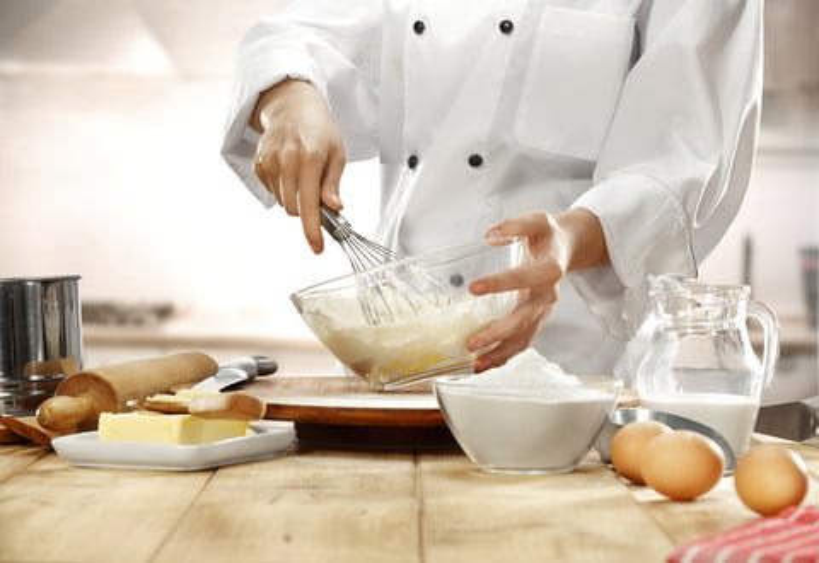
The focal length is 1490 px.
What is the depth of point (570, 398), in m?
1.089
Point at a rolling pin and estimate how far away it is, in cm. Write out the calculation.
Position in the image: (118, 388)
Edge pixels: (38, 415), (212, 359)
Size in pixels = √((212 − 38)² + (415 − 359)²) = 183 px
True size ≈ 15.5 cm
Depth = focal length × true size / size in pixels = 1490 × 15.5 / 183 = 126.2 cm
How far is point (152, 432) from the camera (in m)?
1.127
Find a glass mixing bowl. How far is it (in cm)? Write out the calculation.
Position in the image: (410, 313)
Edge pixels: (321, 340), (522, 261)
Size in pixels = √((522 − 321)² + (340 − 261)²) = 216 px
True size ≈ 18.8 cm
Depth = focal length × true size / size in pixels = 1490 × 18.8 / 216 = 129.7 cm
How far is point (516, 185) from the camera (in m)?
1.607
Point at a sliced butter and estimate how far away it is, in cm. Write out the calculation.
Position in the image: (168, 429)
Edge pixels: (99, 427), (248, 430)
Size in pixels = √((248 − 99)² + (430 − 427)²) = 149 px
True size ≈ 11.2 cm
Depth = focal length × true size / size in pixels = 1490 × 11.2 / 149 = 112.0 cm
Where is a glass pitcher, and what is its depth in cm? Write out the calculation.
Position in the image: (707, 355)
Edge pixels: (686, 278), (737, 454)
Size in pixels = √((737 − 686)² + (454 − 278)²) = 183 px
True size ≈ 14.6 cm
Depth = focal length × true size / size in pixels = 1490 × 14.6 / 183 = 118.9 cm
